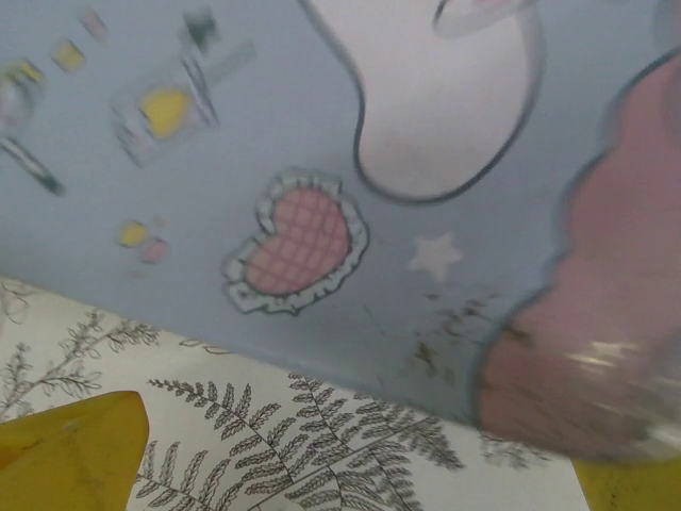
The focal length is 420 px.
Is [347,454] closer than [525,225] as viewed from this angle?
No

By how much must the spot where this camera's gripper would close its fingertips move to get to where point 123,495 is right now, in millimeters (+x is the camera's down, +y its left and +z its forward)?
(16, 48, -7)

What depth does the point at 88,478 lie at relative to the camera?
7.5 centimetres

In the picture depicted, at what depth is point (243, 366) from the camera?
5.09 inches

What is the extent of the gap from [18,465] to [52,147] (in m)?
0.049

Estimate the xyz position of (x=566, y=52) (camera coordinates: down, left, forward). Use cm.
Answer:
(-2.4, -2.7, 4.9)

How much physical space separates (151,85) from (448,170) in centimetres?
4.4

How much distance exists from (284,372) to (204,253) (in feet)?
0.263

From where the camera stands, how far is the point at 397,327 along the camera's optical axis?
0.049m

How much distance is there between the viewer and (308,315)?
0.051 metres

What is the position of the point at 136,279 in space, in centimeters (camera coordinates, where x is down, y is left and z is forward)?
(0.3, 2.8, 5.7)

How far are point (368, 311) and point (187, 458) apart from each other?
0.110 meters

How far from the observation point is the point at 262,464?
0.408ft

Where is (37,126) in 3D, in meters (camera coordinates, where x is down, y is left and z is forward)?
(-0.020, 0.047, 0.062)

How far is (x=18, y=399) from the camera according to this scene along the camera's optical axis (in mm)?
143

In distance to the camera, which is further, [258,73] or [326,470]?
[326,470]

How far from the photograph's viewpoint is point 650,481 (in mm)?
67

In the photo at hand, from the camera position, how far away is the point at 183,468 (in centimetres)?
12.9

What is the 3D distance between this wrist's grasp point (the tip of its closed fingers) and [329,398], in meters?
0.031

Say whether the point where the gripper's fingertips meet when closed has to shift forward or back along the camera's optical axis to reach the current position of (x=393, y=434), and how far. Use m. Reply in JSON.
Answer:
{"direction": "forward", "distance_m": 0.025}

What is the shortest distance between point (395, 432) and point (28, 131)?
0.358 feet

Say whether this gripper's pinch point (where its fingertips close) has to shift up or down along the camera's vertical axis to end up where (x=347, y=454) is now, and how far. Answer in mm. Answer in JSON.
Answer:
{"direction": "down", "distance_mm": 23}

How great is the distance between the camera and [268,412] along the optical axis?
0.126 meters

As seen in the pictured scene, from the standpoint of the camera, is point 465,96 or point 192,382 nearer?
point 465,96

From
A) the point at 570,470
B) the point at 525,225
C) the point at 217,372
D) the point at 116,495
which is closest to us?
the point at 525,225

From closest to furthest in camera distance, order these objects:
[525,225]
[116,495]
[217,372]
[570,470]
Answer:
[525,225], [116,495], [570,470], [217,372]
